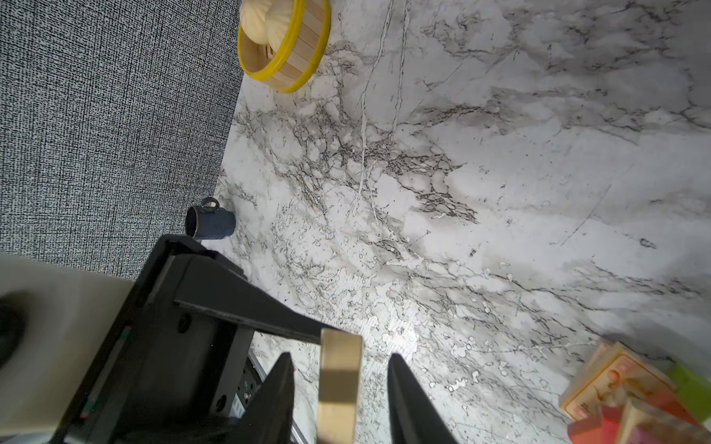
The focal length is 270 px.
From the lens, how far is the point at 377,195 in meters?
0.341

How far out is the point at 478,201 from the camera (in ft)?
0.885

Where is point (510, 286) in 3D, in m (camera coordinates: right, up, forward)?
(0.140, -0.055, 0.251)

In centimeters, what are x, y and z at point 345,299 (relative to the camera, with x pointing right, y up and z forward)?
(-1.6, -9.9, 36.7)

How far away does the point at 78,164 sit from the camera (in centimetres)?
48.3

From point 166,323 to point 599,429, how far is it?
24.5 cm

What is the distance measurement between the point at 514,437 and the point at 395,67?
0.380 meters

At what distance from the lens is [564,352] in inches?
8.96

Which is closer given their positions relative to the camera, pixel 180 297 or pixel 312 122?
pixel 180 297

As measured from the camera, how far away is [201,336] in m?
0.125

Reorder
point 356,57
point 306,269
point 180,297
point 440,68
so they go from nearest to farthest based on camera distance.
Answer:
point 180,297 → point 440,68 → point 356,57 → point 306,269

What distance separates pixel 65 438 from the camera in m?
0.088

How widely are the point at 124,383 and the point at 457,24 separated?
0.371 metres

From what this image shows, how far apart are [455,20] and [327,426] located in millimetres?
352

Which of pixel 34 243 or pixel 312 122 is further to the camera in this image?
pixel 34 243

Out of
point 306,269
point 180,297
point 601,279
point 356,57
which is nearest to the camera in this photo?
point 180,297

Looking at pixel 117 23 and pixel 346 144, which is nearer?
pixel 346 144

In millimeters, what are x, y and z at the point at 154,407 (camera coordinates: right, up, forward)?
(-79, -68, 101)

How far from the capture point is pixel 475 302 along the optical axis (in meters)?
0.269

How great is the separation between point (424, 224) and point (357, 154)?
0.430 feet

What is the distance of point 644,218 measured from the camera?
20.3 cm

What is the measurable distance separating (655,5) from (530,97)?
0.279ft

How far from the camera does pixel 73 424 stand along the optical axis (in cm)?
8.9
